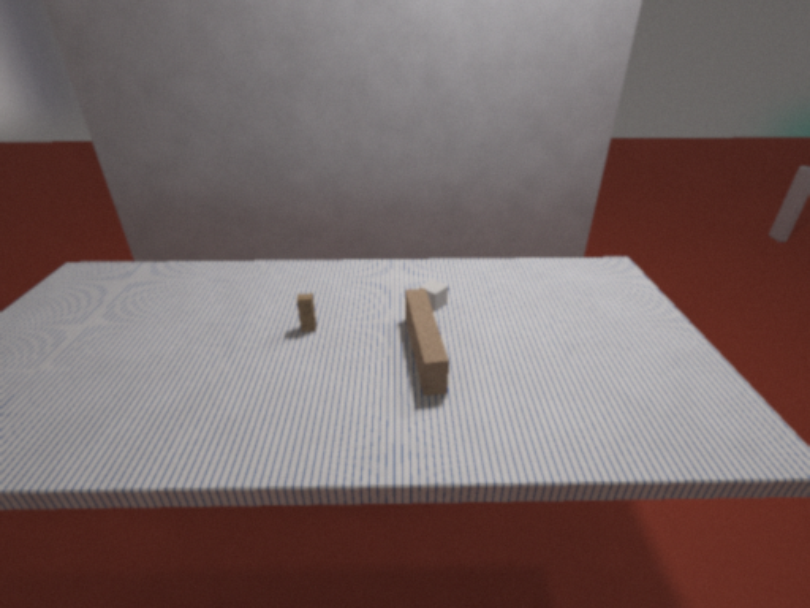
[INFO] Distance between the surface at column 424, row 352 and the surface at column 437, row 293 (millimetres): 179
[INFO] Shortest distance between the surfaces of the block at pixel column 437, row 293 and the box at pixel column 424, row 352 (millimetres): 23
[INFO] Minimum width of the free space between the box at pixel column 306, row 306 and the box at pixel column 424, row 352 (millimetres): 135
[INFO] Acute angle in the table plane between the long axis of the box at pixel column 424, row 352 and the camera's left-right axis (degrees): 83
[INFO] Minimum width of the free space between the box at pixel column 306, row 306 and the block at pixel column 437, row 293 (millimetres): 168
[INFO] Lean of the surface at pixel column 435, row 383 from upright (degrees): 0
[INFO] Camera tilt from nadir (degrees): 58
